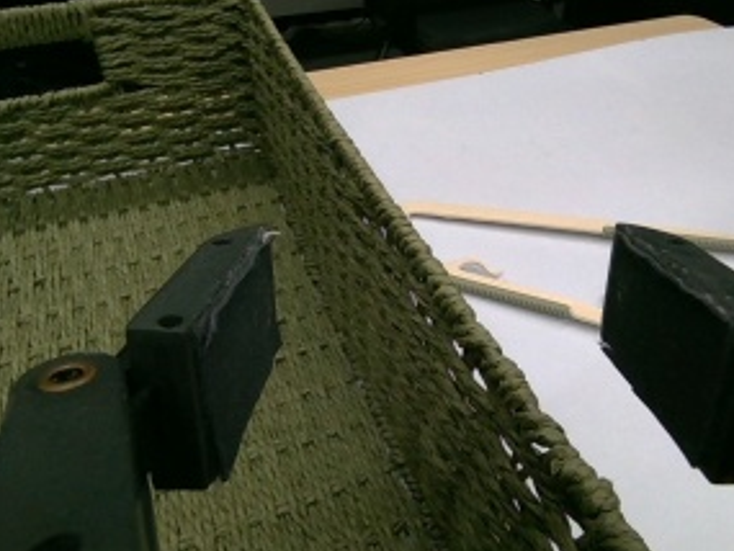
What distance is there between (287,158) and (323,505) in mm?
186

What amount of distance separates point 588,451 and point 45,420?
23.6cm

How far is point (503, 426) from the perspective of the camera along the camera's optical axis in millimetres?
136

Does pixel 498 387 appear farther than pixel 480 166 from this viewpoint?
No

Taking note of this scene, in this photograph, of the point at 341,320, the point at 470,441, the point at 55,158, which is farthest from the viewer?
the point at 55,158

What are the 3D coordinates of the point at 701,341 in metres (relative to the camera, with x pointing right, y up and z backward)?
(0.048, -0.009, -0.077)

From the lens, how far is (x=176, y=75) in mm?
356

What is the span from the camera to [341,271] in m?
0.253

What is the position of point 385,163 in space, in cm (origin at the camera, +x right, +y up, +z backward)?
(1.4, 8.4, -41.9)

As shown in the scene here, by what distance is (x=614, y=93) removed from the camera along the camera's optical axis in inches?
19.52

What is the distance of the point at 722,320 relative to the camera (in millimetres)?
72

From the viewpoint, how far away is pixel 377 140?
0.441 meters

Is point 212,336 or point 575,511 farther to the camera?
point 575,511

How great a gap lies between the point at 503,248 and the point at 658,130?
21.5 cm

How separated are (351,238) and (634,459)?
0.529 feet

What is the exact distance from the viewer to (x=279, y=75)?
28.5cm

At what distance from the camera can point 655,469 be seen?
0.789ft

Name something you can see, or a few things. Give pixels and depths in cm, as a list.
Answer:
- basket (403, 266): 17.6 cm
